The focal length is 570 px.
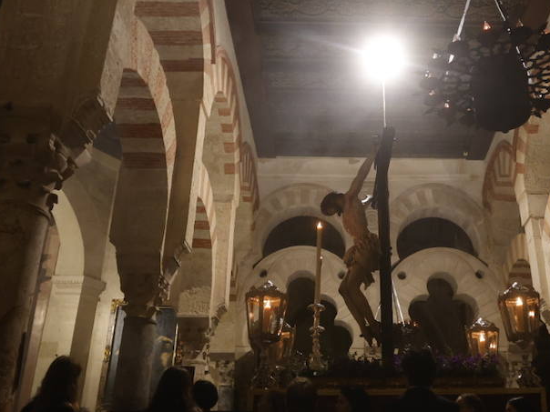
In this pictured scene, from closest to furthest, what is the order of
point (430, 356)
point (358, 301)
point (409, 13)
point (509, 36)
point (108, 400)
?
1. point (430, 356)
2. point (509, 36)
3. point (358, 301)
4. point (409, 13)
5. point (108, 400)

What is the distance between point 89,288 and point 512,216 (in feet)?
22.3

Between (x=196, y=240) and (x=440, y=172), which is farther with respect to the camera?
(x=440, y=172)

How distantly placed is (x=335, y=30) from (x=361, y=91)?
56.1 inches

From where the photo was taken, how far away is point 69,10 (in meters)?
3.62

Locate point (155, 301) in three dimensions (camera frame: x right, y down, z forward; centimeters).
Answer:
(-102, 85, 513)

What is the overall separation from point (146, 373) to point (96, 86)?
8.89 ft

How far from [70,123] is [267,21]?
451 centimetres

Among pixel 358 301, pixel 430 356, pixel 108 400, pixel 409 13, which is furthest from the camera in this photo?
pixel 108 400

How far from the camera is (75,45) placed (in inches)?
138

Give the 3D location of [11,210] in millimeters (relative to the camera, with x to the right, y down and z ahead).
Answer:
(-1314, 31, 3102)

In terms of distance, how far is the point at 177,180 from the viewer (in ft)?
18.1

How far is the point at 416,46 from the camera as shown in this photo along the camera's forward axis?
7.23 m

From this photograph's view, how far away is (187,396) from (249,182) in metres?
6.97

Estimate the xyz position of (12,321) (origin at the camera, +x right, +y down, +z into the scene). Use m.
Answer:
(-1.24, 0.56, 2.90)

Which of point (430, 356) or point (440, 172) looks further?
point (440, 172)

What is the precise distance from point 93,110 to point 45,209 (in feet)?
1.97

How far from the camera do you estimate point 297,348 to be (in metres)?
9.71

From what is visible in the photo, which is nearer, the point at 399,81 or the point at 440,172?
the point at 399,81

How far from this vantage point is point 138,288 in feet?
16.7

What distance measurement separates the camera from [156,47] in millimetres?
5653

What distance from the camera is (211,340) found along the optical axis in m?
7.61

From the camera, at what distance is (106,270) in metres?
9.46
